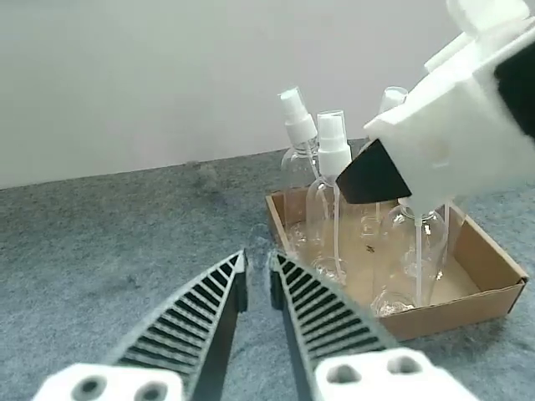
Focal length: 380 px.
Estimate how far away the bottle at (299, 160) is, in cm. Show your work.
Actual size ≈ 14.8 cm
Endpoints: (298, 88), (301, 255)
Size in the image = √((301 − 298)² + (255 − 88)²) = 167 px
Depth = focal length × actual size / size in the image = 380 × 14.8 / 167 = 33.7 cm
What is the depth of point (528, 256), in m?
0.328
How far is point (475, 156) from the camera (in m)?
0.111
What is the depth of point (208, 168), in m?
0.485
